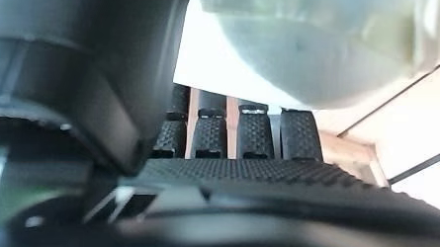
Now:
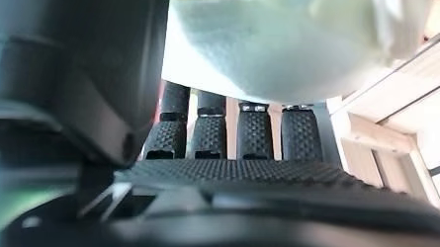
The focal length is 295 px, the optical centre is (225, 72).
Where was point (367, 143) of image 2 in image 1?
[328, 156]
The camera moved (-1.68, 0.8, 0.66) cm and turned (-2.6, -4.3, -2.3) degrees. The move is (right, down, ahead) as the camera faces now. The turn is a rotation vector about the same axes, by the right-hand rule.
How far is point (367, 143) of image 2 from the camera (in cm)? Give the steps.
Same point in image 1: (328, 156)
Lens distortion: small
Corrected for the turn = (328, 156) rotated by (2.6, 4.3, 2.3) degrees = (349, 148)
Parallax in x = 349 - 367 = -18 px
Pixels from centre = 349 - 225 = 124 px
Depth = (focal length * move right - pixels from centre * move ahead) / parallax = (295 * (-1.68) - 124 * 0.66) / (-18) = (-495.6 - 81.84) / (-18) = -577.44 / (-18) = 32.1 cm
